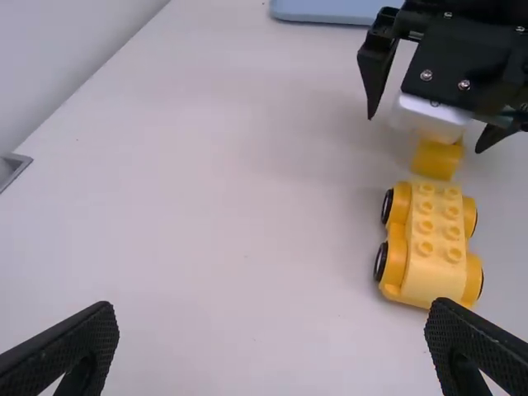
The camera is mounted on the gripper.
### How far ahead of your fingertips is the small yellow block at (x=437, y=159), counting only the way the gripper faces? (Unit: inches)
7.3 in

